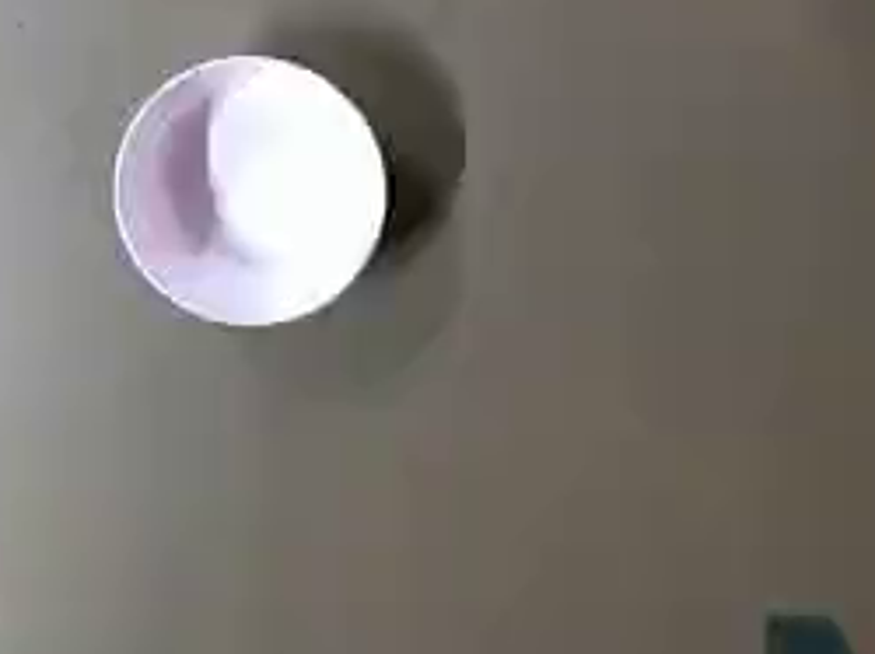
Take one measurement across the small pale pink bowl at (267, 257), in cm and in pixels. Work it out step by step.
Real size ≈ 12.4 cm
Edges: (250, 57), (250, 327)
Size in pixels = 327 - 57 = 270 px
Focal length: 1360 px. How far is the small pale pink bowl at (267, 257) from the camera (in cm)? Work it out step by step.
Distance = focal length * real size / size in pixels = 1360 * 12.4 / 270 = 62.5 cm
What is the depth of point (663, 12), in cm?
63.2
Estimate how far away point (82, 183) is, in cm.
63.9
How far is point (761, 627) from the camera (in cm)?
67.5
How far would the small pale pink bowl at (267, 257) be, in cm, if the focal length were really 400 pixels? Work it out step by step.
Distance = focal length * real size / size in pixels = 400 * 12.4 / 270 = 18.4 cm
